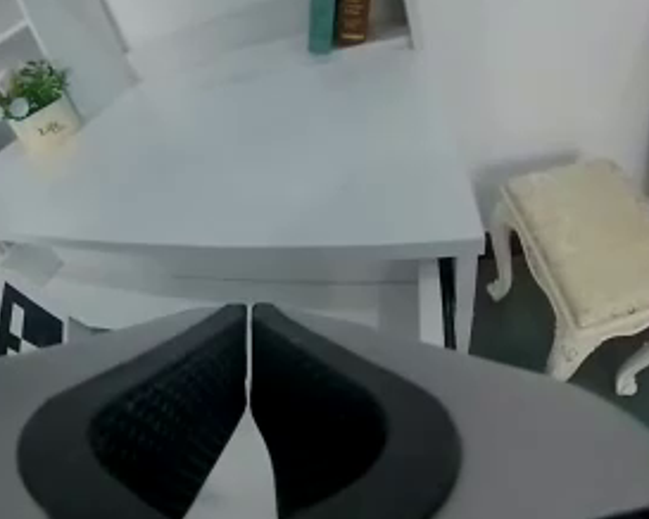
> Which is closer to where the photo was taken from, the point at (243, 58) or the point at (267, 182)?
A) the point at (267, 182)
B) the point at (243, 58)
A
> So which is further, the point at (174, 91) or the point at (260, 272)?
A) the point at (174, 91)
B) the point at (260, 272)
A
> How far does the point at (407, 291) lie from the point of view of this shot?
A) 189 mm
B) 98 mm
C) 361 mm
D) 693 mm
C
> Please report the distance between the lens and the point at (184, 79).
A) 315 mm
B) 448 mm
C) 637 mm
C
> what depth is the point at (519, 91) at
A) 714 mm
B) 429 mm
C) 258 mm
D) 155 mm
A
